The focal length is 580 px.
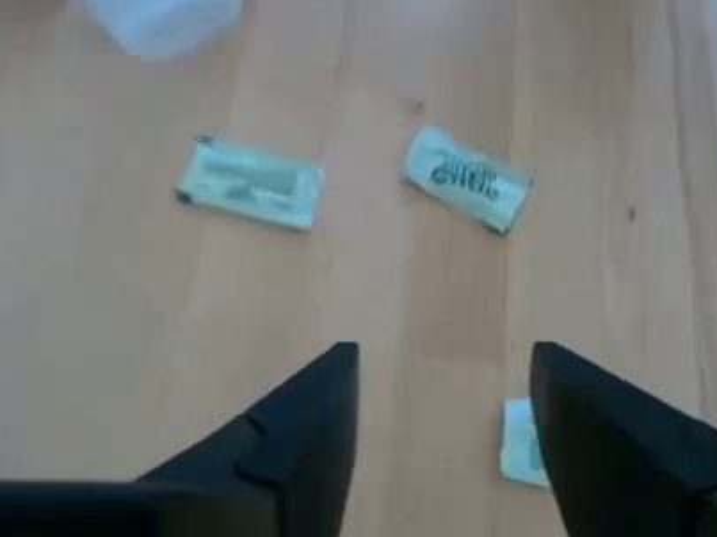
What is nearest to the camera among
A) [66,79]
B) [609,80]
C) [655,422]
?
[655,422]

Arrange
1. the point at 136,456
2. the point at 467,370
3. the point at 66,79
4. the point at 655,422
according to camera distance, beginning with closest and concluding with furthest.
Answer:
1. the point at 655,422
2. the point at 136,456
3. the point at 467,370
4. the point at 66,79

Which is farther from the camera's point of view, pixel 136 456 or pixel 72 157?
pixel 72 157

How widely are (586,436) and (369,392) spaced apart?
0.17m

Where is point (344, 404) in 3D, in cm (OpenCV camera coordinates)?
(-0.2, 2.0, 8.5)

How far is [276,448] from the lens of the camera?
65mm

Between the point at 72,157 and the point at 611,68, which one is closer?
the point at 72,157

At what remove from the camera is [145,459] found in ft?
0.76

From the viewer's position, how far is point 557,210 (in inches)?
11.45

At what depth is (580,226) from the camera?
289 mm

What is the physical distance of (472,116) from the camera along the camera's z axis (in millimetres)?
305

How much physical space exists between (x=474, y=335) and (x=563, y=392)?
0.586 ft

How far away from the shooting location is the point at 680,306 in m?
0.28

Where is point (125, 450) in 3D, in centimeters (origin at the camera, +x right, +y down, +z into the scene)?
(-9.3, 7.3, 23.1)

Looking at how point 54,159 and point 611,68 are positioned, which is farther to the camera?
point 611,68

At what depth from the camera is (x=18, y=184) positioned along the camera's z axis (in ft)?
0.87

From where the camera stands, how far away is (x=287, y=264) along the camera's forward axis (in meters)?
0.27

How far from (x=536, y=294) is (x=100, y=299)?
0.20 meters

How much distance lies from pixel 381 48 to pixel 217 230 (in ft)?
0.45

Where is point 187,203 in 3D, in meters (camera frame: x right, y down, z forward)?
(-0.079, -0.030, 0.270)

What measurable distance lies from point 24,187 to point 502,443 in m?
0.24

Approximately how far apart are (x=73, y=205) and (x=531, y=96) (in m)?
0.24

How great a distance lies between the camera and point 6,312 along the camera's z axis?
0.802 ft
